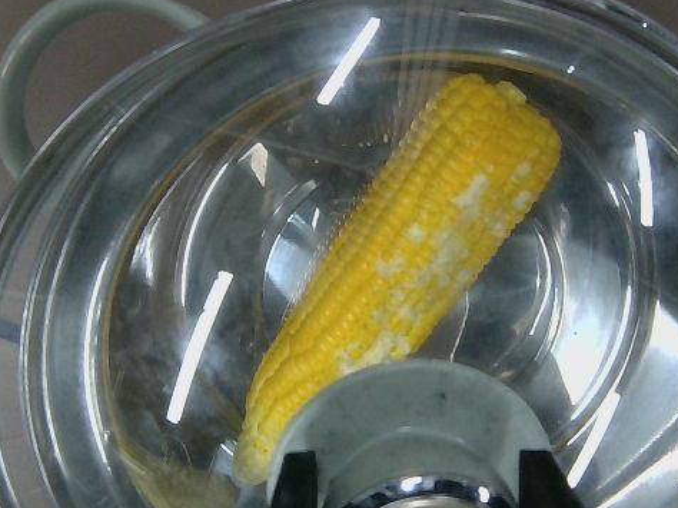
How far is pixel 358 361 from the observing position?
0.234m

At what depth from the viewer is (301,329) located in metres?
0.245

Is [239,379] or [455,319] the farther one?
[455,319]

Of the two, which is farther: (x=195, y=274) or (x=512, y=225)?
(x=195, y=274)

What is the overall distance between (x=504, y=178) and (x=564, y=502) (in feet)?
0.376

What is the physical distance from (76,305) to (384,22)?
11.9cm

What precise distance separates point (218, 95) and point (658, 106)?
0.407ft

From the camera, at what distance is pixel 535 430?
0.501ft

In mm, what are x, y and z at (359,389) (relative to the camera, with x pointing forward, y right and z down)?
(153, 5, 31)

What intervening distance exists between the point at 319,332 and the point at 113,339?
6.9 cm

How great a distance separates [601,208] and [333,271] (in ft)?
0.354

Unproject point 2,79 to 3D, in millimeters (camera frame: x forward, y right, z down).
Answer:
(184, -91, -47)

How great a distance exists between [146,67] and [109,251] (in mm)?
54

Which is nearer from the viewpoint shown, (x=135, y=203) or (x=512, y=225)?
(x=135, y=203)

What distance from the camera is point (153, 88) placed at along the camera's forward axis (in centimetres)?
18.1

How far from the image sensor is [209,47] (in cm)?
17.7

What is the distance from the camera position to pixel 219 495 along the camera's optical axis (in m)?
0.245

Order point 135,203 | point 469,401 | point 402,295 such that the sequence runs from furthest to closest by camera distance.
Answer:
point 402,295 > point 135,203 > point 469,401

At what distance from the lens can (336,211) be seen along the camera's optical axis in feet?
0.820

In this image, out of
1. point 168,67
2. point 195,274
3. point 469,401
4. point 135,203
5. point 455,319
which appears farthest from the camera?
point 455,319

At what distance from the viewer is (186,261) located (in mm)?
246

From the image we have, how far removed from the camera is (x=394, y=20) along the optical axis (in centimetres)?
17.7

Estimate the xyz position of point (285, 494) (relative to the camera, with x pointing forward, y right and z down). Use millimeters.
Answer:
(135, -11, 48)
